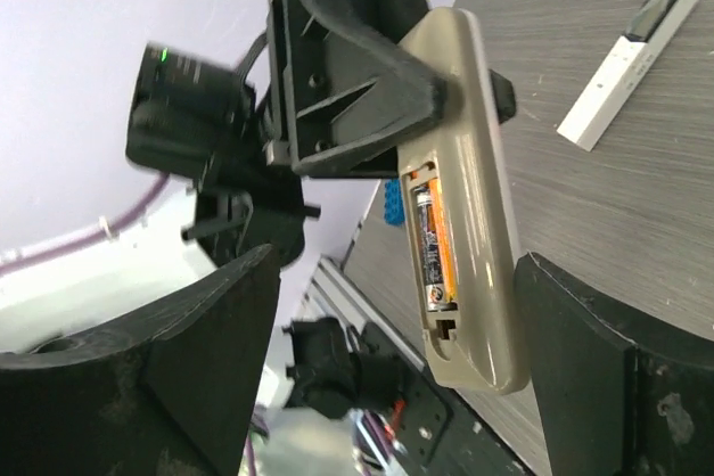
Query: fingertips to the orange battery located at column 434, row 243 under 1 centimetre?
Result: No
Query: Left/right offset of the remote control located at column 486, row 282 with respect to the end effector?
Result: Should be 1.1 inches right.
